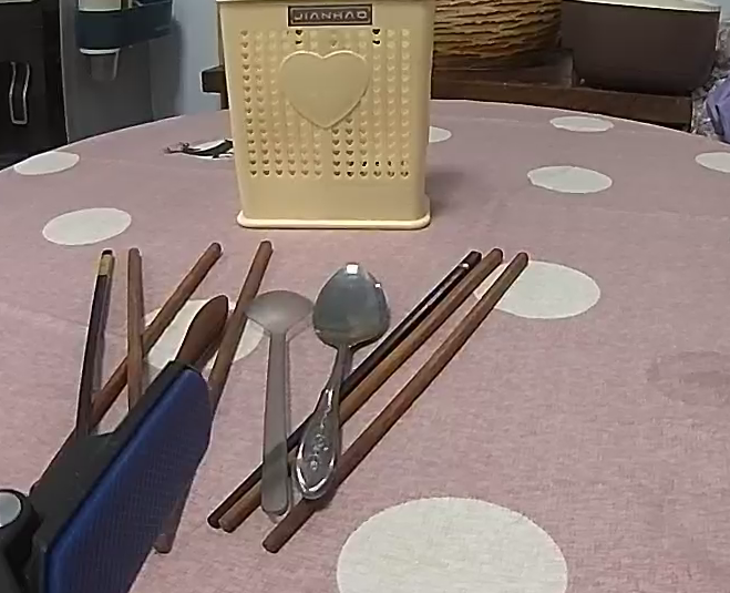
* **the spot at pixel (74, 212) depth:** 0.50 m
* **the spot at pixel (189, 65) depth beyond the spot at pixel (552, 118):** 0.44 m
* **which farther the spot at pixel (450, 9) or the spot at pixel (377, 302):** the spot at pixel (450, 9)
* **range to the spot at pixel (365, 313):** 0.33 m
* **the spot at pixel (377, 302) distance from the spot at pixel (552, 118):** 0.48 m
* **estimated depth of the spot at pixel (81, 286):** 0.39 m
